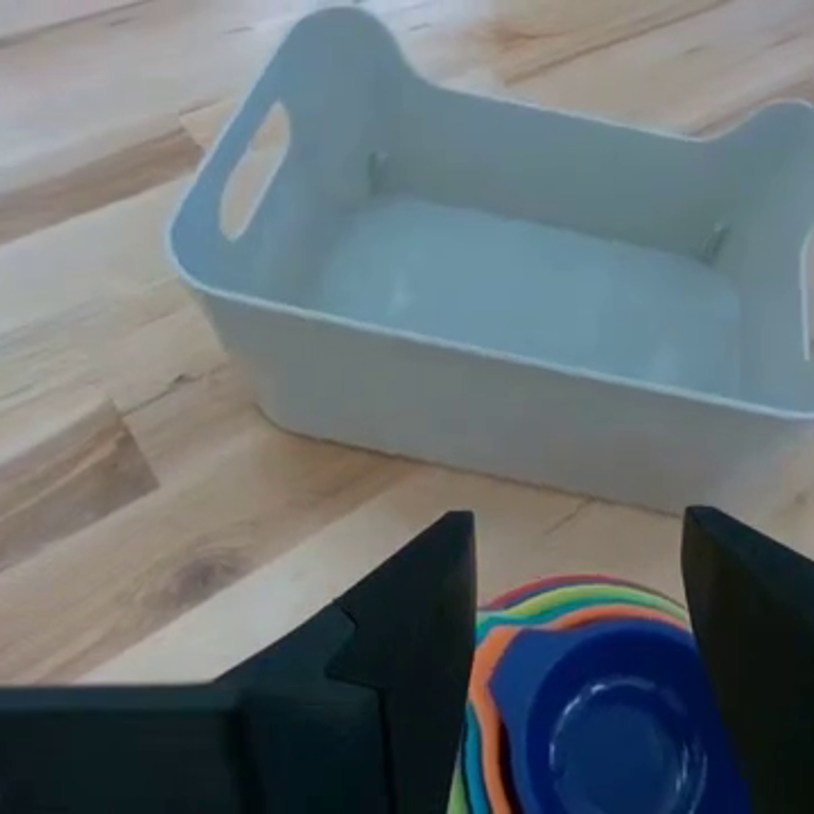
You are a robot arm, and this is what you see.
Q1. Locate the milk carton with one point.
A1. I can't answer that: there isn't a milk carton in the photo.

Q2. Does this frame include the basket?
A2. Yes

